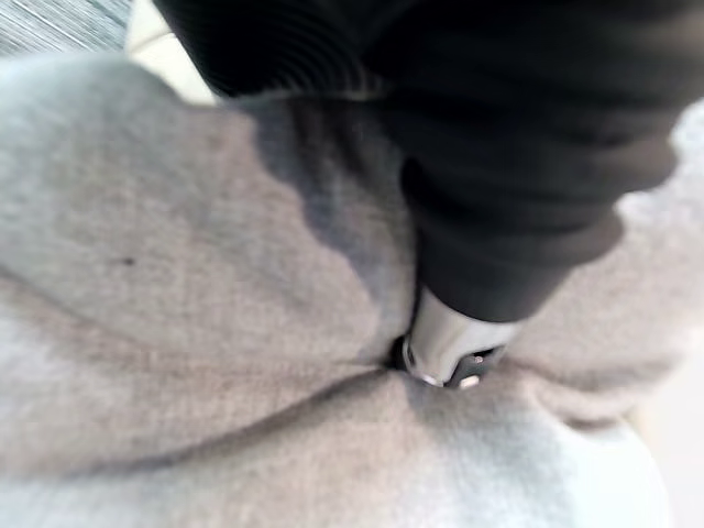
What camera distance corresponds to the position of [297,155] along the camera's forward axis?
0.090m

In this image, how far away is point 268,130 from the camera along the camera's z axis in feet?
0.278

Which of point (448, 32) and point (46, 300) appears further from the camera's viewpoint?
point (46, 300)

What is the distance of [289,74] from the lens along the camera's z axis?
0.095m

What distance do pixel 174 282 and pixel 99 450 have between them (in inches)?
2.02

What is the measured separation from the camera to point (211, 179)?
93mm

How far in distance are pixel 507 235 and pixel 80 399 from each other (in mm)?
115

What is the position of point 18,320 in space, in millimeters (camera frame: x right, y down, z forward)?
(-82, 12, 79)

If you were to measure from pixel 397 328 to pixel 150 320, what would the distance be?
7.2 cm

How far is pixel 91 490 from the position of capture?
91mm

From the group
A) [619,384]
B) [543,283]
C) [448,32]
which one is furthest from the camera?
[619,384]

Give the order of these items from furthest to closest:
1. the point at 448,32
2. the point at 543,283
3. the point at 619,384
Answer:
the point at 619,384, the point at 543,283, the point at 448,32

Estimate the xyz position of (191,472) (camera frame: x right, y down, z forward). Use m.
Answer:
(-0.049, 0.058, 0.097)

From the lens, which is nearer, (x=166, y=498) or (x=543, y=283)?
(x=543, y=283)

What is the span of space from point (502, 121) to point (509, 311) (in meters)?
0.042

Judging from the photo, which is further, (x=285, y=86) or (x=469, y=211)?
(x=285, y=86)

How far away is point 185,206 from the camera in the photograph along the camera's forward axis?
3.68 inches

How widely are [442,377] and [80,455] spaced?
10.1 centimetres

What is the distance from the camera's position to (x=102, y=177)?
8.8 centimetres

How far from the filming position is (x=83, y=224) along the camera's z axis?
0.088 meters

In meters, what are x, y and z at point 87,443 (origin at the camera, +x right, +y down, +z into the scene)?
(-0.075, 0.047, 0.091)

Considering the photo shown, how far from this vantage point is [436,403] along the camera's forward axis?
93 millimetres

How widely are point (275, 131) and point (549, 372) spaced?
0.100 meters
